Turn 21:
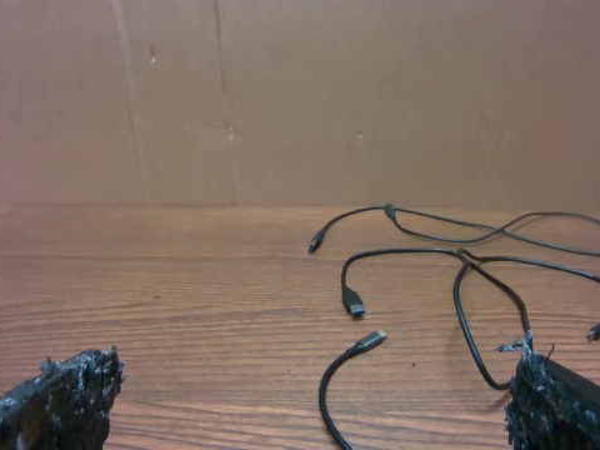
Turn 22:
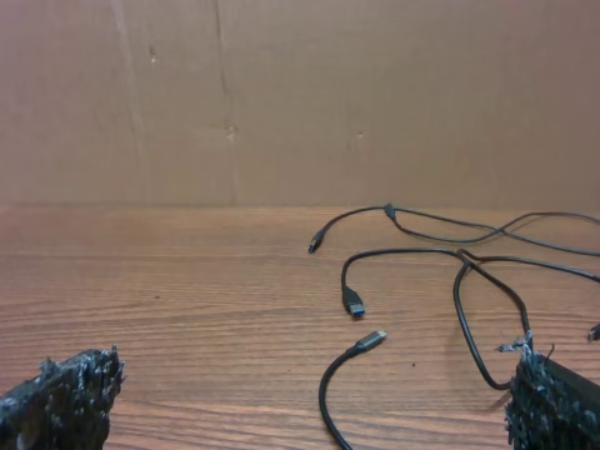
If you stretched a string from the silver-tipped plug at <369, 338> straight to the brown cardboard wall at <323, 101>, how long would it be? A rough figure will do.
350 mm
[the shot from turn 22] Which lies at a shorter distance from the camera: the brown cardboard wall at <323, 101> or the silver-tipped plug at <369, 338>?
the silver-tipped plug
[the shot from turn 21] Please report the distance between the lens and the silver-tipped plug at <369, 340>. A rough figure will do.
355 mm
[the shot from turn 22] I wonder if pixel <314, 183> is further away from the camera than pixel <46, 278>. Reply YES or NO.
YES
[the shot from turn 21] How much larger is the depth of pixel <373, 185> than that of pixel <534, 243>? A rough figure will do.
111 mm
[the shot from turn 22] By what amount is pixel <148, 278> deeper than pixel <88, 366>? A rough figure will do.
387 mm
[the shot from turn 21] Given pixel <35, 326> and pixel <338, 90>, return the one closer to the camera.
pixel <35, 326>
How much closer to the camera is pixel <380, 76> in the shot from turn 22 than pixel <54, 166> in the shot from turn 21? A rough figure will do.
116 mm
